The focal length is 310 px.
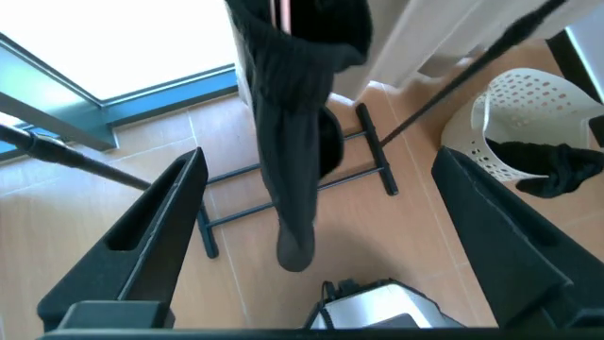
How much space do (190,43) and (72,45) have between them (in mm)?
339

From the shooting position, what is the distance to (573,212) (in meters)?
1.263

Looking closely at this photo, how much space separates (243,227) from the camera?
3.812 feet

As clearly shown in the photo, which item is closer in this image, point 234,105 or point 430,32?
point 430,32

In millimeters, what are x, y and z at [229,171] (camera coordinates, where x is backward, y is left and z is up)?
(-1206, 271, -4)

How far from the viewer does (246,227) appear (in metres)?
1.163

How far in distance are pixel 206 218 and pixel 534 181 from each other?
1.146 metres

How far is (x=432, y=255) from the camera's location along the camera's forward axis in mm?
1185

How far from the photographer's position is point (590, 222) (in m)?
1.259

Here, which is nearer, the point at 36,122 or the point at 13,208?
the point at 36,122

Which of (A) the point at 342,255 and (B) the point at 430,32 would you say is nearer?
(B) the point at 430,32

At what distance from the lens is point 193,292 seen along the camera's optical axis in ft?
3.599

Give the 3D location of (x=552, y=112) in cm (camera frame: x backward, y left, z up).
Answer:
(-110.4, -92.0, 20.8)

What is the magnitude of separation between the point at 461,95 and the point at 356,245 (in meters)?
0.803

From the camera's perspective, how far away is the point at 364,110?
125.2cm

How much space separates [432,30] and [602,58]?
85.1 centimetres

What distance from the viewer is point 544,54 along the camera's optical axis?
1.400 metres

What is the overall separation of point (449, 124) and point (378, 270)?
63.8 centimetres

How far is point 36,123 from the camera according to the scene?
858mm

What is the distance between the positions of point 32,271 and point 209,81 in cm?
93.5

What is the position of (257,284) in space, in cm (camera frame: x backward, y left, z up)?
(-111.6, 15.2, -41.6)
